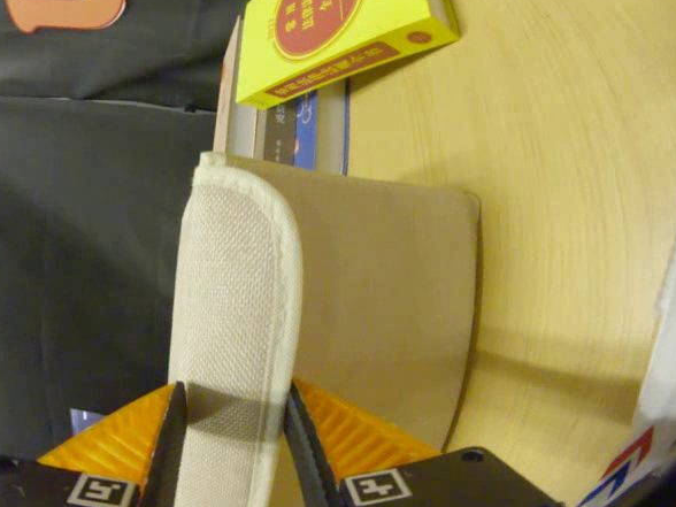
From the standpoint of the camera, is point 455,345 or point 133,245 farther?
point 133,245

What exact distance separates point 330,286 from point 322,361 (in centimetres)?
3.8

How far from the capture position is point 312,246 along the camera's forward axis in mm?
156

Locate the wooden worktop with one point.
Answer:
[574,145]

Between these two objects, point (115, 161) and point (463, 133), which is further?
point (115, 161)

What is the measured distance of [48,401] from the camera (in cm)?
75.9

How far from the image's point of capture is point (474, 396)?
218 mm

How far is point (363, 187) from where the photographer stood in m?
0.178

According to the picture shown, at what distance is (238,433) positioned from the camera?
12.3cm

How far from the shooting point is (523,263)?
0.679 feet

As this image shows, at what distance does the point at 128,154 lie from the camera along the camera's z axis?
0.791 meters

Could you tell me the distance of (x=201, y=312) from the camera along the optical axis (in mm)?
127

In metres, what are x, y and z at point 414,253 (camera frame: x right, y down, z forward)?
(0.041, 0.001, 0.194)

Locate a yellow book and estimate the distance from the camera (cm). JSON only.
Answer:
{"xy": [338, 18], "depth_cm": 26.9}

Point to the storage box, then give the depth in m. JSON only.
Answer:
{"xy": [384, 306], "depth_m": 0.182}

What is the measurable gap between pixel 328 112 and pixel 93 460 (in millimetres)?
398

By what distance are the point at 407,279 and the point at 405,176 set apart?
0.164 metres

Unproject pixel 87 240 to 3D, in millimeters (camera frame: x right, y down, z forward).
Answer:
(-622, -26, 781)

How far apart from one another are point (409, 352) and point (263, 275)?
10.8 centimetres

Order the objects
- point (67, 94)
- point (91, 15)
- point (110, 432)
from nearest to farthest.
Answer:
1. point (110, 432)
2. point (91, 15)
3. point (67, 94)
